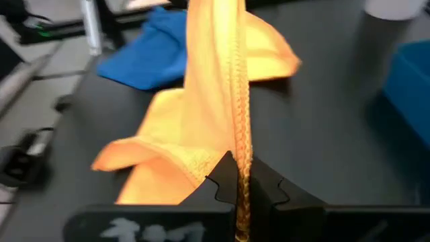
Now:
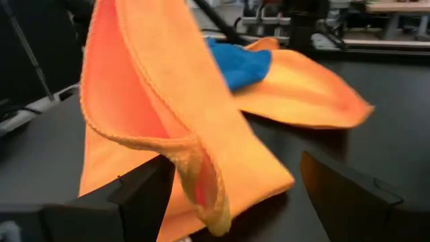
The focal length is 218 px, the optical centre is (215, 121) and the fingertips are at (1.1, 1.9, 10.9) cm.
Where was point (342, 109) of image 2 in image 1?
[283, 60]
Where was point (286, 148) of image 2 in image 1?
[257, 104]
